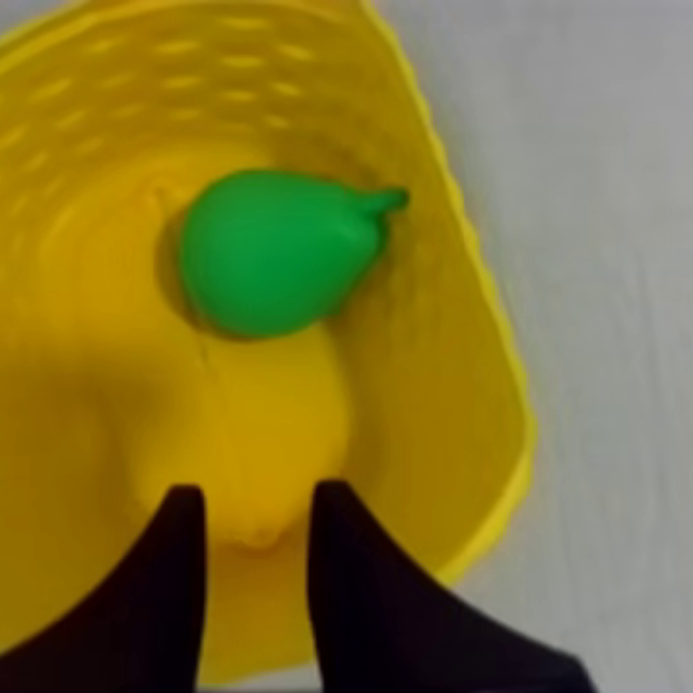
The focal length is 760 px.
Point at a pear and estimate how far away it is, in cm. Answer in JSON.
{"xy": [284, 231], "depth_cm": 25.2}
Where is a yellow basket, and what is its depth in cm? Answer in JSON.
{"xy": [80, 404], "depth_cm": 30.5}
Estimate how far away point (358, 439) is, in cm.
30.8
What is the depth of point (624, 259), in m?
0.31
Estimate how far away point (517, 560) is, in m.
0.30
